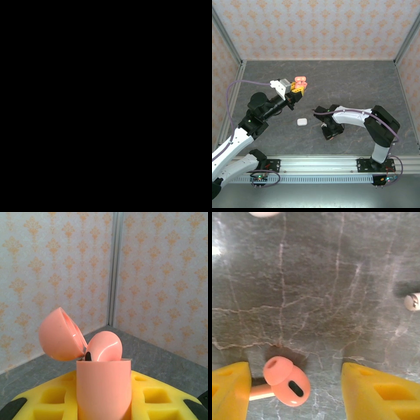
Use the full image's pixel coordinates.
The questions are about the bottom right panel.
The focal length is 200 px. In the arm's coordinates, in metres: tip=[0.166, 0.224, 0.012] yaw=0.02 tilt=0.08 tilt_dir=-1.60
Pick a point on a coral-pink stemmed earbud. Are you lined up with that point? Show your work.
Coral-pink stemmed earbud: at (286, 380)
Where the gripper would land: (296, 371)
Offset right in the picture ≈ -0.005 m
Offset up in the picture ≈ 0.005 m, after correcting for the viewing angle (in raw pixels, the point is below the landing spot)
Picture right, in the arm's axes = (cos(yaw), sin(yaw)) = (cos(0.02), sin(0.02)) = (1.000, 0.020)
Picture up, in the arm's axes = (-sin(yaw), cos(yaw)) = (-0.020, 1.000)
Move = offset right * picture right + offset up * picture up = -0.005 * (1.000, 0.020) + 0.005 * (-0.020, 1.000) = (-0.005, 0.005) m
New position = tip + move = (0.166, 0.224) + (-0.005, 0.005) = (0.161, 0.229) m
Distance to move = sqrt((-0.005)^2 + 0.005^2) = 0.007 m
Lined up (within 0.02 m)? 0.007 < 0.02, so yes
